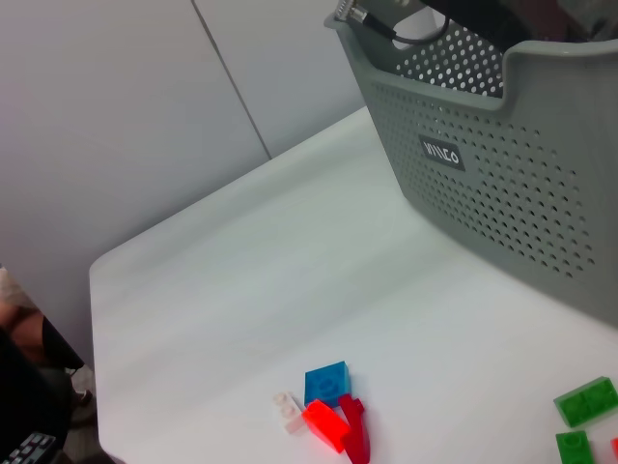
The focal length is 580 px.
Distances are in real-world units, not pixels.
[request] How long would a straight line from the point at column 548, row 402 to the point at column 311, row 439 be?
[reply] The distance of the point at column 548, row 402 from the point at column 311, row 439 is about 6.1 inches.
[request] Tell me the distance from the camera to the point at column 519, row 304.
[reply] The point at column 519, row 304 lies at roughly 16.4 inches from the camera.
[request] Let me know the depth of the point at column 311, row 439.
[reply] The point at column 311, row 439 has a depth from the camera of 15.7 inches.
[request] Range to the point at column 548, row 402?
[reply] The picture puts the point at column 548, row 402 at a depth of 13.6 inches.
[request] Could you estimate how much farther the point at column 295, row 341 is from the camera than the point at column 423, row 402?
[reply] The distance from the camera to the point at column 295, row 341 exceeds that to the point at column 423, row 402 by 4.1 inches.
[request] Relative to the camera, is the point at column 601, row 335 farther off than the point at column 171, row 424? True or false?
[reply] False
